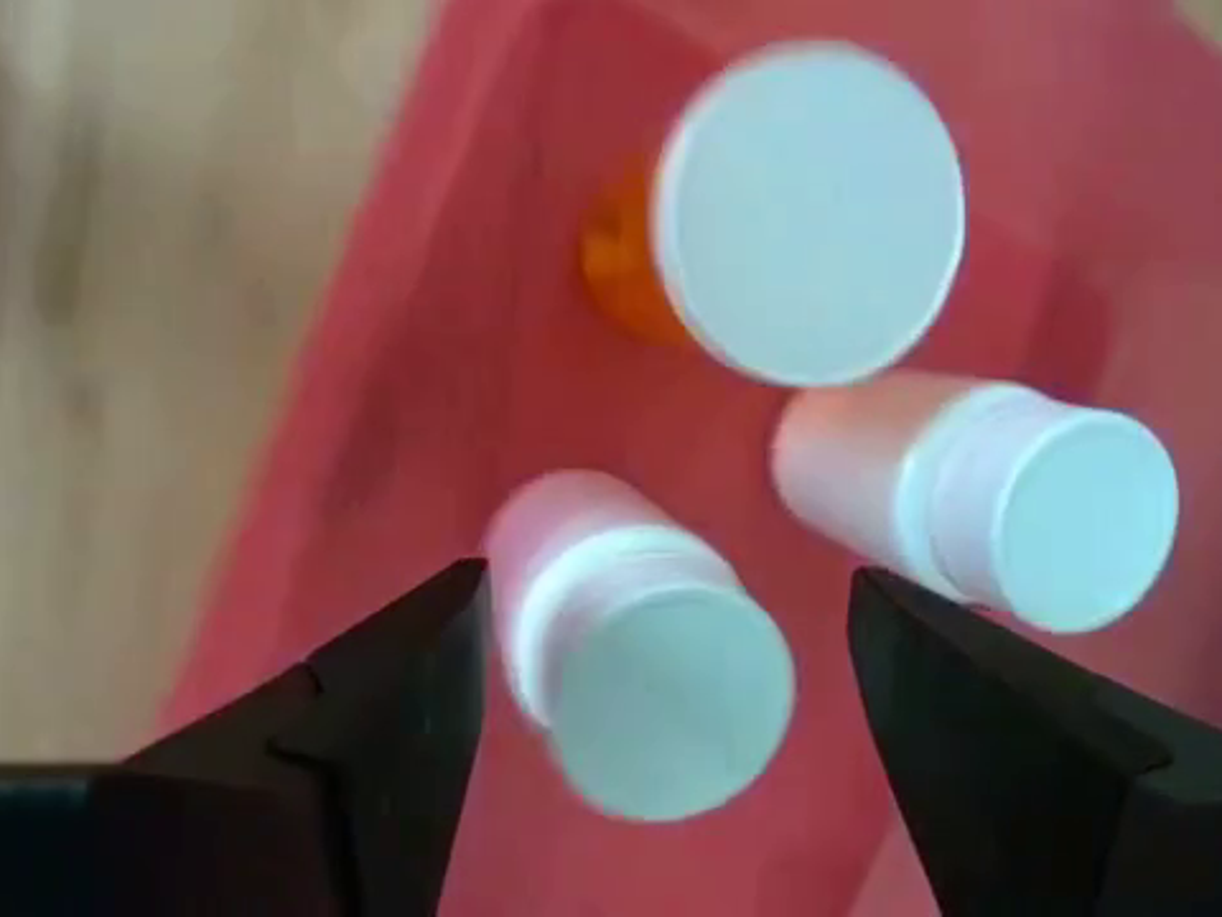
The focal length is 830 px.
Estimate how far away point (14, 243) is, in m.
0.147
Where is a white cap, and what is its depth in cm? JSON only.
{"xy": [810, 187], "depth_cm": 11.2}
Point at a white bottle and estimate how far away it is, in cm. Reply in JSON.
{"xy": [996, 487], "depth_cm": 12.5}
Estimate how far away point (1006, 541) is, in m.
0.125
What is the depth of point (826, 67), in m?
0.111
